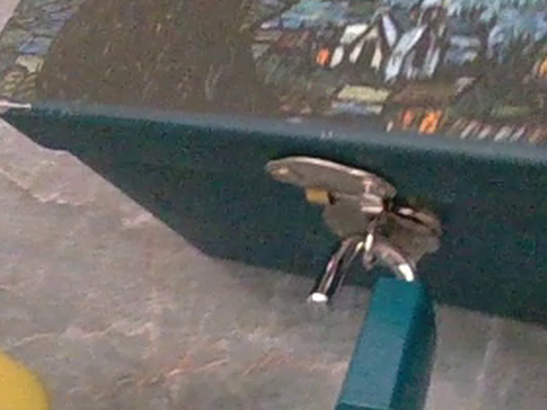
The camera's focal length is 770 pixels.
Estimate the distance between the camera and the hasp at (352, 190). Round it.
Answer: It's 12 centimeters away.
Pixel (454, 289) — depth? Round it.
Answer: Approximately 15 centimeters.
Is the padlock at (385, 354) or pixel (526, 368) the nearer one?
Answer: The nearer one is the padlock at (385, 354).
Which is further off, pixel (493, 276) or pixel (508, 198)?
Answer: I'd go with pixel (493, 276).
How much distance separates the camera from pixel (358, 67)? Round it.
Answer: Roughly 11 centimeters.
